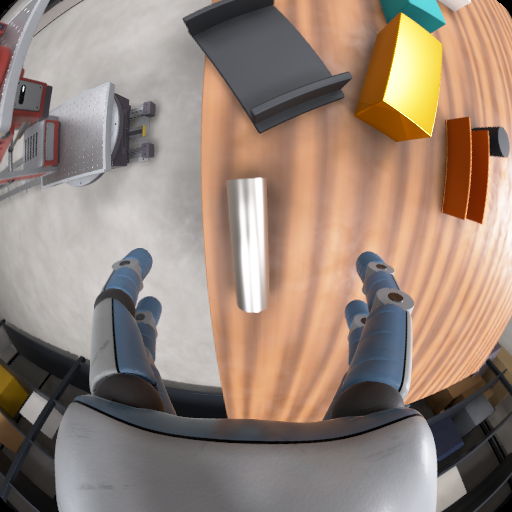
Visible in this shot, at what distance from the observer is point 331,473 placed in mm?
17

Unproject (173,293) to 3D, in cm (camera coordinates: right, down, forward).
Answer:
(-47.8, 21.7, 115.3)

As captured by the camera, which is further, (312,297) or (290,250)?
(312,297)

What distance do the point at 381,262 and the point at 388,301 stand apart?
0.147ft

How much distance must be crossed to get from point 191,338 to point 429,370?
4.243 feet

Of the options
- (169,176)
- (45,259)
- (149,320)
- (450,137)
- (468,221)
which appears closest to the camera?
(149,320)

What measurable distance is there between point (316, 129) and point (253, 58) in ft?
0.325

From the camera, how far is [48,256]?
3.544 ft

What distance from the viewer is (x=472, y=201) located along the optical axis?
6.88 inches

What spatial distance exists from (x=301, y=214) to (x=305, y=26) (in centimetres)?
22.6

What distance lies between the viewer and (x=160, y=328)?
125.8 cm

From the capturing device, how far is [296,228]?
0.217 metres

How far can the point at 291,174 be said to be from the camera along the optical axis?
0.197m

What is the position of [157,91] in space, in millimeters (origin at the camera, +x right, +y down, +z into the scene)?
(-491, -820, 751)

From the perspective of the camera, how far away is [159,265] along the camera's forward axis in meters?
1.090

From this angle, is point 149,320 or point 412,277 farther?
point 412,277

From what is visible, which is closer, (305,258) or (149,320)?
(149,320)

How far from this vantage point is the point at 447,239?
0.217m

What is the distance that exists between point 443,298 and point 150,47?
153.2 centimetres

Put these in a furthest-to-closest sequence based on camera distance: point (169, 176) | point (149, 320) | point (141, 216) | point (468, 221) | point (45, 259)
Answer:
point (45, 259)
point (141, 216)
point (169, 176)
point (468, 221)
point (149, 320)

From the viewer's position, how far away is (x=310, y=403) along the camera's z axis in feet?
1.119

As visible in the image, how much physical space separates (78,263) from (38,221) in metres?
0.540

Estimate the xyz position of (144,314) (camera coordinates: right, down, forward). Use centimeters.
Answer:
(-7.1, 3.7, 11.9)
